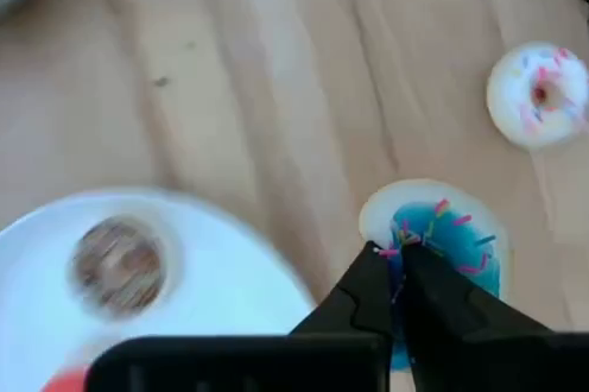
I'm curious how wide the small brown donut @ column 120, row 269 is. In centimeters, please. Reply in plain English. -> Looks like 4.6cm.
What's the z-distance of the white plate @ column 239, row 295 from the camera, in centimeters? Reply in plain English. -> About 19.6cm from the camera.
